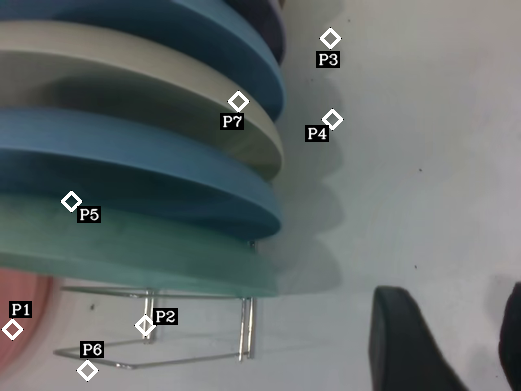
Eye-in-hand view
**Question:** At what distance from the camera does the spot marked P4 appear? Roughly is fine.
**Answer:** Its depth is about 35 cm.

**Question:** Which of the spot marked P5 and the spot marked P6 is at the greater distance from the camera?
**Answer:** The spot marked P6 sits farther back.

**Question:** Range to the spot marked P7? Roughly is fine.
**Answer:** It's roughly 23 cm from the lens.

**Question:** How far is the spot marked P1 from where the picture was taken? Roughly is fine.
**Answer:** Roughly 44 cm from the viewpoint.

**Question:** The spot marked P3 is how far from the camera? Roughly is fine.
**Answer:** I'd estimate 36 cm.

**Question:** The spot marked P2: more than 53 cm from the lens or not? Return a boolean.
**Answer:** false

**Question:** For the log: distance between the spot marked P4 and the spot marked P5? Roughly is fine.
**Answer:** My estimate is 20 cm.

